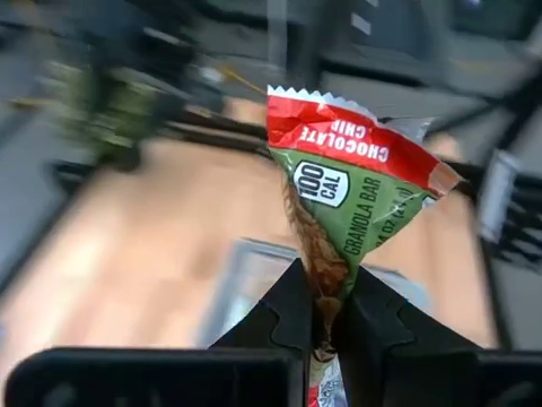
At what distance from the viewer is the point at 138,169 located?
720mm

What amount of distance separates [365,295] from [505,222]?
0.810 meters

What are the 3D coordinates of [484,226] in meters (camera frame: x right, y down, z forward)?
(0.392, 0.042, 0.664)

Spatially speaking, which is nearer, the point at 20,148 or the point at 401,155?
the point at 401,155

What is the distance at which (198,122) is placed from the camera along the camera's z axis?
0.810 meters

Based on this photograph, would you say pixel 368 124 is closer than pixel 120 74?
Yes

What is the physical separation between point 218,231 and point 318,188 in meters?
0.568

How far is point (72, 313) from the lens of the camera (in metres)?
0.523

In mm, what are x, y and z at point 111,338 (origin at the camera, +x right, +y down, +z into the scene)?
(-222, 188, 504)

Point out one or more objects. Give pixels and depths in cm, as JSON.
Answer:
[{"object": "red-and-green granola bar", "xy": [352, 180], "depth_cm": 7.9}]

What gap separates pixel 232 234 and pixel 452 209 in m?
0.427

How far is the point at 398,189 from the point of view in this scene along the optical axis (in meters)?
0.078

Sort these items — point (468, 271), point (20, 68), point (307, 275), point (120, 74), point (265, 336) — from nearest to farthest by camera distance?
point (265, 336), point (307, 275), point (120, 74), point (468, 271), point (20, 68)

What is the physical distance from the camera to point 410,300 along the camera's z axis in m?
0.498

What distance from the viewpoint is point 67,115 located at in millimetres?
574

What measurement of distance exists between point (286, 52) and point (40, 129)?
183.1 cm

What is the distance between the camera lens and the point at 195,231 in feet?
2.076

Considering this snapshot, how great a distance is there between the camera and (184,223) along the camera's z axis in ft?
2.108
